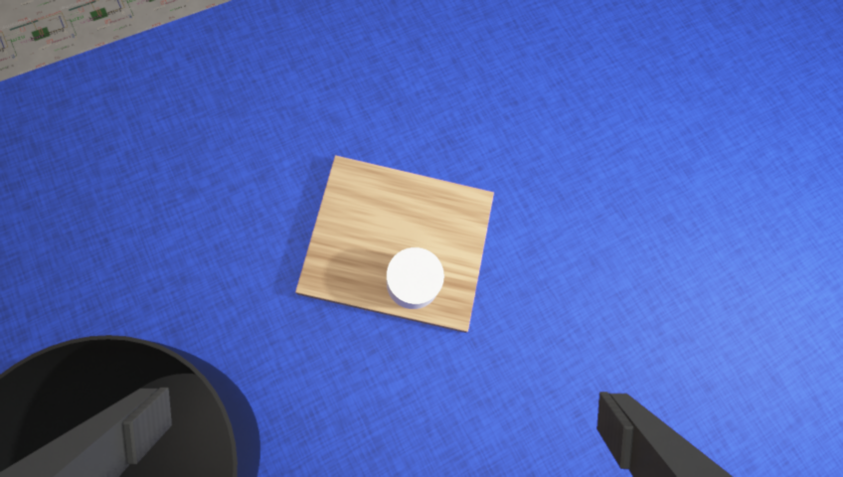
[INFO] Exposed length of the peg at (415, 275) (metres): 0.031 metres
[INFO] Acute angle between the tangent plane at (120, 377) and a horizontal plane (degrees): 78°
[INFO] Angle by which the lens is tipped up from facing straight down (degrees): 17°
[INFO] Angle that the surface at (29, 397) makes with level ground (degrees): 86°
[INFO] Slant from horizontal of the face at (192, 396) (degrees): 0°
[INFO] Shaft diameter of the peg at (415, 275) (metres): 0.045 metres
